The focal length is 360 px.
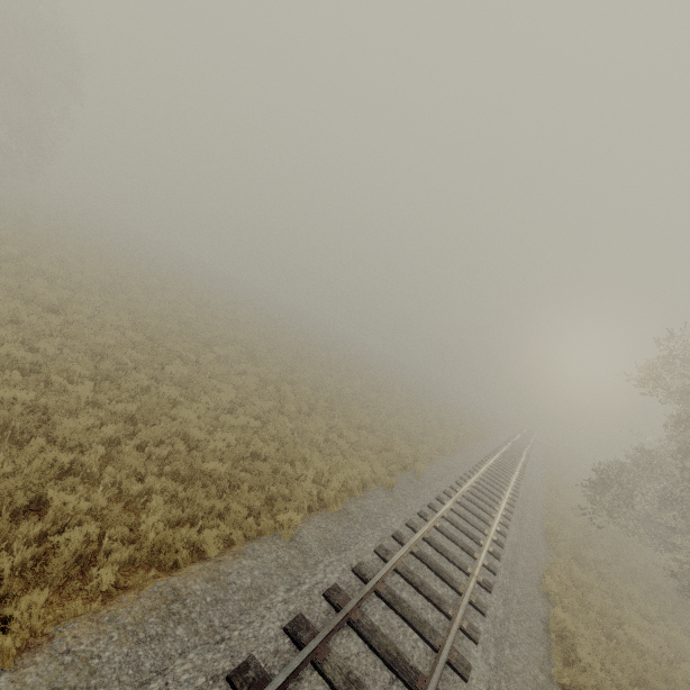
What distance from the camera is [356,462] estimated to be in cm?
1261

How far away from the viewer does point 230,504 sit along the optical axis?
25.2 feet

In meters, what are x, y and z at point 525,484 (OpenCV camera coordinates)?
(11.03, 8.56, 21.87)

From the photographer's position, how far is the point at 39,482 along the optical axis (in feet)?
20.1

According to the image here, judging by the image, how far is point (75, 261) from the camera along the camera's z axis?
67.3ft

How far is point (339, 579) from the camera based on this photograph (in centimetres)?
675

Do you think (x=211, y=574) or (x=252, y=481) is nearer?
(x=211, y=574)

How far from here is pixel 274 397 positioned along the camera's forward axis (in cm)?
1546

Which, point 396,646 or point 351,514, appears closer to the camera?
point 396,646

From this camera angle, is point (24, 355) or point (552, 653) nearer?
point (552, 653)

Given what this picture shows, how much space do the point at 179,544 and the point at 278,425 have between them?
6699 millimetres

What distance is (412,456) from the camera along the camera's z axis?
55.4 ft

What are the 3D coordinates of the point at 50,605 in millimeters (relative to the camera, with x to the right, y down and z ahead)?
(-3850, 3397, 4755)

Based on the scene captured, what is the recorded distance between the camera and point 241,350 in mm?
20703

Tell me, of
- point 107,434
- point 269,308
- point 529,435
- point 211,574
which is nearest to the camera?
point 211,574

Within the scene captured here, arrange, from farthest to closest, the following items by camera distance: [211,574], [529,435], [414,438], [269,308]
1. [529,435]
2. [269,308]
3. [414,438]
4. [211,574]

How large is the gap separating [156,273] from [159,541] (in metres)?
28.4

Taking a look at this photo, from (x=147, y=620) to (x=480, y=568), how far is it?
7802 mm

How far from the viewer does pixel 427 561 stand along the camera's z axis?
8616 millimetres
